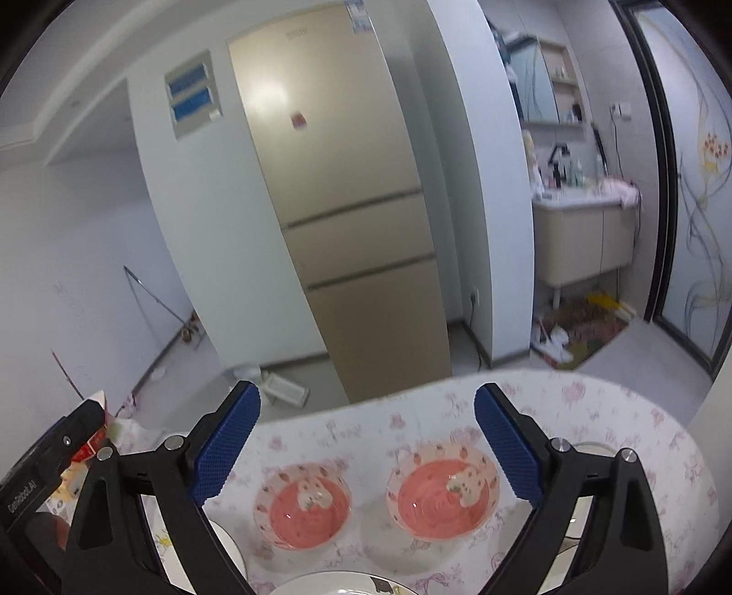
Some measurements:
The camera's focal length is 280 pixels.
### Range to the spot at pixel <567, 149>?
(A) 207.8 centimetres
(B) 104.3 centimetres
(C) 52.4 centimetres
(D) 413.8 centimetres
(B)

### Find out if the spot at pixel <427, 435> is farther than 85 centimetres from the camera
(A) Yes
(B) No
(B)

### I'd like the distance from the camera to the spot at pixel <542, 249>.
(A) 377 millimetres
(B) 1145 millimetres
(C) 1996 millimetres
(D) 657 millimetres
(B)

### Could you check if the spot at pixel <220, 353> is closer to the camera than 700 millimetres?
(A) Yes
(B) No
(B)

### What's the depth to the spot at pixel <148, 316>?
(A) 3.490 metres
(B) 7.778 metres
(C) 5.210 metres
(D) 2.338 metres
(D)

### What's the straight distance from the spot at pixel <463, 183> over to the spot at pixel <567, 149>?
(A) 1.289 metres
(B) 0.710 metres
(B)

